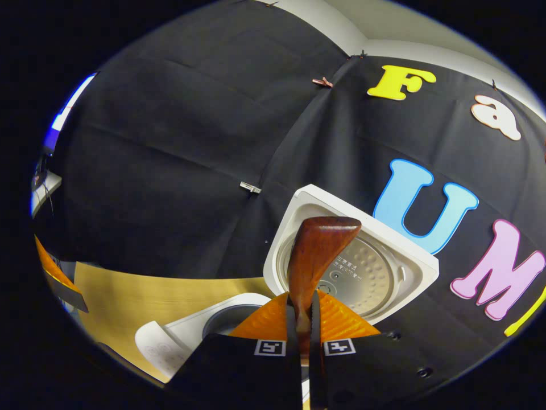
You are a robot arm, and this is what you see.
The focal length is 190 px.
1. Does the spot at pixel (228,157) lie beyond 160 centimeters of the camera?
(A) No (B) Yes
A
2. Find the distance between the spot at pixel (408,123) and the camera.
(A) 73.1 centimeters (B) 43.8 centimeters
B
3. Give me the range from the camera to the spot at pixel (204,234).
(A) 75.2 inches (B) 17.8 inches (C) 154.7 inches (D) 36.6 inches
D
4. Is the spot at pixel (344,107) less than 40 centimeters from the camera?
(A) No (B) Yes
A
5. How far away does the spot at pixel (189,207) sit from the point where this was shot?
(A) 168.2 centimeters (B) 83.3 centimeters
B
